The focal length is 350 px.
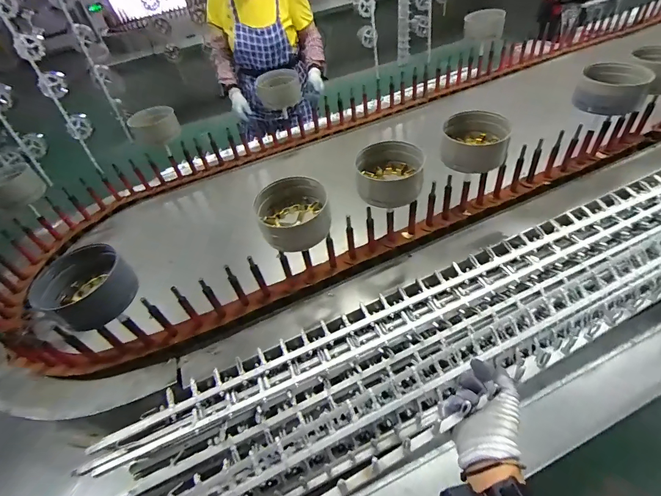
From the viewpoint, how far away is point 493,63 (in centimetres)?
144.5

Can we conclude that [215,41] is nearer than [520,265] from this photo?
No

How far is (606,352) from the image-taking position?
77.9 centimetres

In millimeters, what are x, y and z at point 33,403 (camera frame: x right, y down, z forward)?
(-602, 315, 709)

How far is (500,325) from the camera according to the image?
2.417ft

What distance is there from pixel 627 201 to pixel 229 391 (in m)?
1.034

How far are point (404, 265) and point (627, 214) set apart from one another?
561 millimetres

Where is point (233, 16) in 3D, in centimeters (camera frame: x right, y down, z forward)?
(-43.5, -103.1, 156.3)

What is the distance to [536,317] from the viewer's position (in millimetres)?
738

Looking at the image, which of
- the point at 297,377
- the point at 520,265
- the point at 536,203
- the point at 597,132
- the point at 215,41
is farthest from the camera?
the point at 215,41

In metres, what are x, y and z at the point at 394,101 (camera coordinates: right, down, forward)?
(0.257, -0.583, 1.395)

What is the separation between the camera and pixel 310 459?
643mm

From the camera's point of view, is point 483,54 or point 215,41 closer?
point 483,54

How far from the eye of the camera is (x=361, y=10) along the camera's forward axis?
2.422 m

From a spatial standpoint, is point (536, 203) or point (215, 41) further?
point (215, 41)

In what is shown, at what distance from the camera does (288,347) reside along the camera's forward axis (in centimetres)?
71.1

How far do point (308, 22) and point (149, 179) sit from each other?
1073mm

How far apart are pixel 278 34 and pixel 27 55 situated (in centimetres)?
131.6

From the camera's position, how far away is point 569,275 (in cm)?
78.9

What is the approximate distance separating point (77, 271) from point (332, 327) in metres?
0.491

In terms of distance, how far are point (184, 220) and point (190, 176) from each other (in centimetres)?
16.7

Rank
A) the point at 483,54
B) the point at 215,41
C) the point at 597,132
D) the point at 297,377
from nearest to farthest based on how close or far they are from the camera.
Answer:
the point at 297,377 < the point at 597,132 < the point at 483,54 < the point at 215,41

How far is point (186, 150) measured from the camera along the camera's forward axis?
120.1 cm
